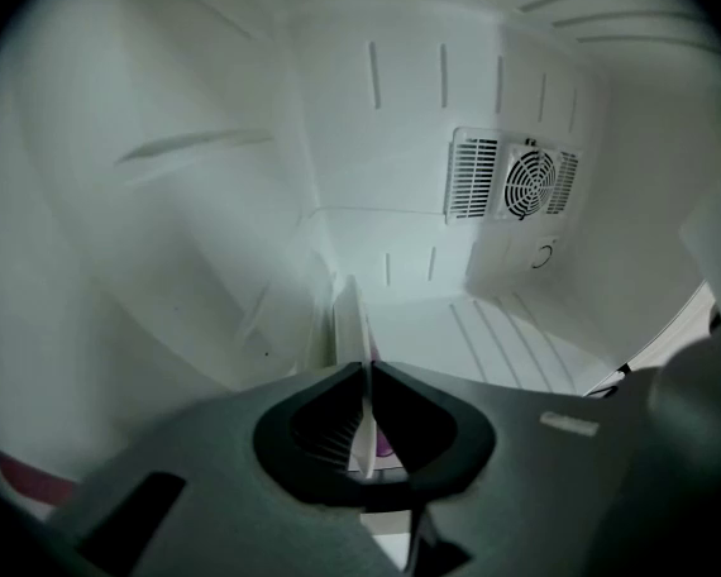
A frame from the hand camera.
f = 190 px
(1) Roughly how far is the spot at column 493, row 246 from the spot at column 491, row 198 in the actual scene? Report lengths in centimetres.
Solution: 7.8
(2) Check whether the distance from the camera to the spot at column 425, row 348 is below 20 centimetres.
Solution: No.
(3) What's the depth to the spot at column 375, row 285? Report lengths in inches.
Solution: 10.9
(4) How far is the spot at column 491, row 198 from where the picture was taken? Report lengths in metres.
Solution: 0.195
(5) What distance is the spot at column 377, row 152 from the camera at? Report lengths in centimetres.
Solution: 15.7
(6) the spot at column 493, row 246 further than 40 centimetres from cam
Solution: No.
